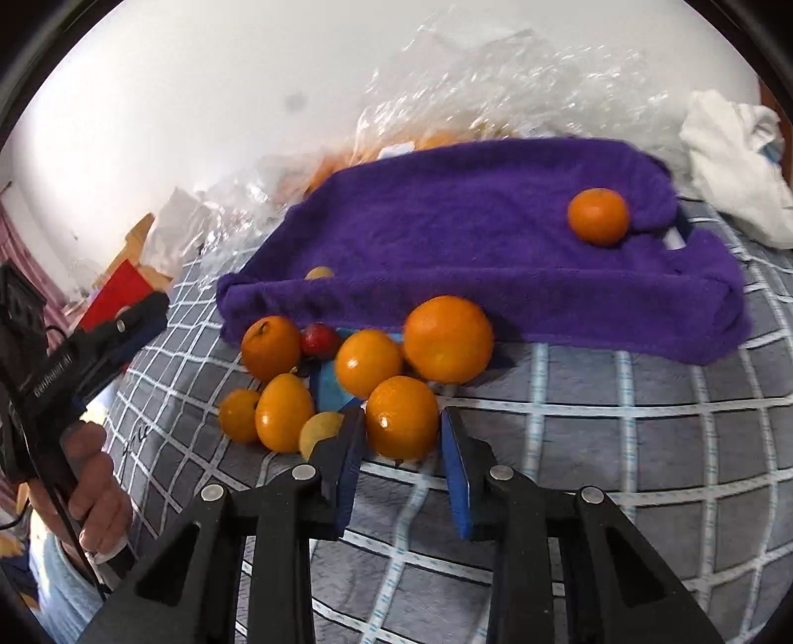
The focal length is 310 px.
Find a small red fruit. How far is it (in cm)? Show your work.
Position in the image: (320, 343)
Opposite edges: (315, 357), (325, 326)
Apparent span = sqrt((325 - 315)^2 + (357 - 326)^2) = 33 px
True span ≈ 2.0 cm
Depth = focal length * true span / apparent span = 310 * 2.0 / 33 = 18.8 cm
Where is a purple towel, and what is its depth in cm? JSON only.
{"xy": [472, 220], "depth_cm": 22.1}
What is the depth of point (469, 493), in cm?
7.1
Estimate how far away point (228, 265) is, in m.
0.342
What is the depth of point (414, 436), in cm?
10.6
